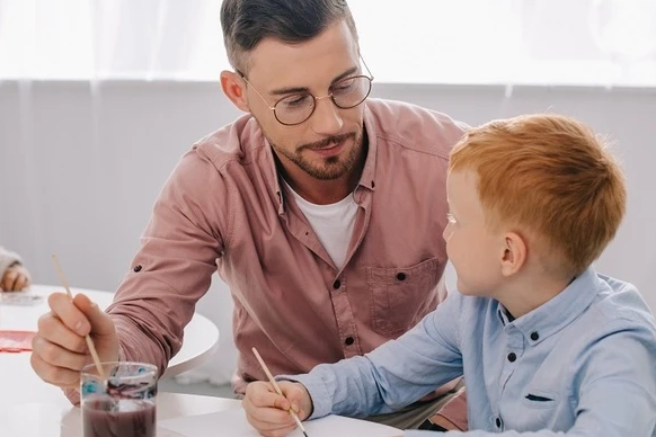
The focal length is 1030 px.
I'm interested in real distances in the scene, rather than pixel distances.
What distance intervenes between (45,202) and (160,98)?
611 mm

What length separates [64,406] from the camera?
1.43 m

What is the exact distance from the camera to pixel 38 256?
3.97 meters

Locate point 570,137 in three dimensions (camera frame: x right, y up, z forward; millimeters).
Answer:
(325, 108, 1383)

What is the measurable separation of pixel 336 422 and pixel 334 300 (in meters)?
0.59

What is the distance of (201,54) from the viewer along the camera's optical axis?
383cm

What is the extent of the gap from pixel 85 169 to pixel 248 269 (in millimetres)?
2160

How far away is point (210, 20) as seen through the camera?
3.79 metres

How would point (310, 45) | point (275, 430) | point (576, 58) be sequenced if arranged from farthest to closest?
point (576, 58) → point (310, 45) → point (275, 430)

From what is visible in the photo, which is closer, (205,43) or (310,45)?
(310,45)

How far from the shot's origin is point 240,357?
2.12 meters

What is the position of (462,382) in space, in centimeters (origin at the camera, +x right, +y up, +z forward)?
(26, -32, 202)

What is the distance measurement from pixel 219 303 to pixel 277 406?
2.61m

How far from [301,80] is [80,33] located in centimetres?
234

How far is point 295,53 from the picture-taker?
1.77m

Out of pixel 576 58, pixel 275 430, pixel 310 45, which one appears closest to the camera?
pixel 275 430

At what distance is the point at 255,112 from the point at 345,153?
20cm

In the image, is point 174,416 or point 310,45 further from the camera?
point 310,45

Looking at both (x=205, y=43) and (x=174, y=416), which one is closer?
(x=174, y=416)

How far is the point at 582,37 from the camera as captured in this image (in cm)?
365

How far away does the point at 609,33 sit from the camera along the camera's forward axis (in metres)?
3.63

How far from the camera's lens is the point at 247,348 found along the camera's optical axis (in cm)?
209

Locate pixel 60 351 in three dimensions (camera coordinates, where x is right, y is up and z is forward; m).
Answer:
(-0.36, -0.18, 1.38)
